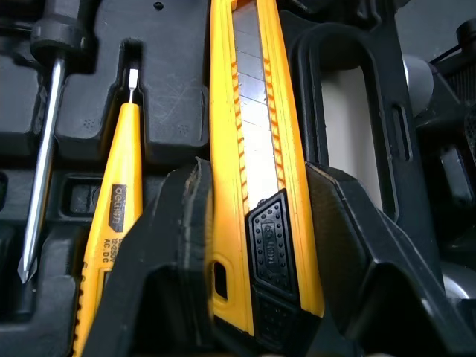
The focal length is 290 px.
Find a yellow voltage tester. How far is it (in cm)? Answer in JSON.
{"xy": [270, 300], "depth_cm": 7.5}
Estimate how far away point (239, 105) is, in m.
0.095
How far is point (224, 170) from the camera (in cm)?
8.7
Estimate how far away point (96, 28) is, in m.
0.110
